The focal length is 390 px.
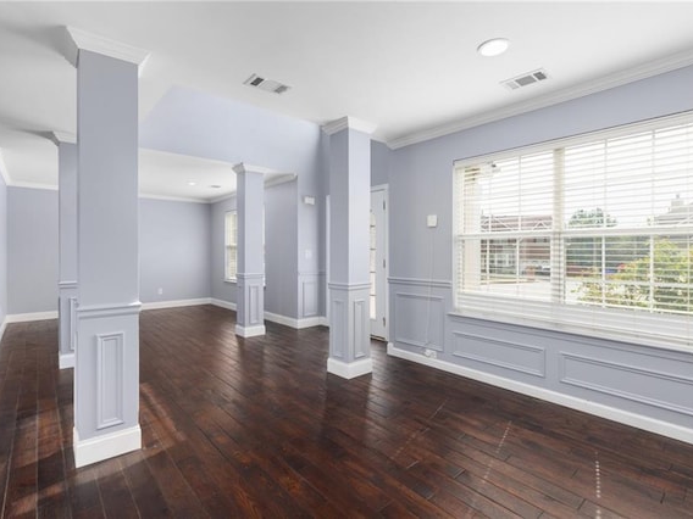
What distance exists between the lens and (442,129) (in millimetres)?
4005

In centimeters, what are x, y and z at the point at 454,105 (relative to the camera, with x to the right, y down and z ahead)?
(96, -138, 346)

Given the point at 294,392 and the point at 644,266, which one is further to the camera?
the point at 294,392

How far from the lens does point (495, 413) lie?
3018 millimetres

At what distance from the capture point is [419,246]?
171 inches

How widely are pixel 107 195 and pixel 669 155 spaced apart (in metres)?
3.71

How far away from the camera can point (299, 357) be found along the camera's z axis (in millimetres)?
4603

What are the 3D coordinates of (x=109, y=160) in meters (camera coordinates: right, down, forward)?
(-1.44, -0.60, 2.35)

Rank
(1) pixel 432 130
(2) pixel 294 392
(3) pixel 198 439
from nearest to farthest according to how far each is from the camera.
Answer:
(3) pixel 198 439 → (2) pixel 294 392 → (1) pixel 432 130

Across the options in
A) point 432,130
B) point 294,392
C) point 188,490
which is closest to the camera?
point 188,490

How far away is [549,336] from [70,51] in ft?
13.2

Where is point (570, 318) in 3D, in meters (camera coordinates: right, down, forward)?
(1.85, 0.49, 3.19)

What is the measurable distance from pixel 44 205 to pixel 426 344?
7.30 meters

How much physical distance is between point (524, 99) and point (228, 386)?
3.66 meters

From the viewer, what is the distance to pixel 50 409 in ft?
10.2

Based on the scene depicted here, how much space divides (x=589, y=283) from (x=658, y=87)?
1.46 metres

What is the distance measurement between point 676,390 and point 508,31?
8.50ft

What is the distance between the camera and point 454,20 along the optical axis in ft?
7.13

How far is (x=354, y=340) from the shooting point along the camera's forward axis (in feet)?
12.7

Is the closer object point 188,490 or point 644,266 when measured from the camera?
point 188,490

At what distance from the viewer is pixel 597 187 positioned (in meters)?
3.02

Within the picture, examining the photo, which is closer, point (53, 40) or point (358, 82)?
point (53, 40)

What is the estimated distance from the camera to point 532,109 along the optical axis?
3.33 m
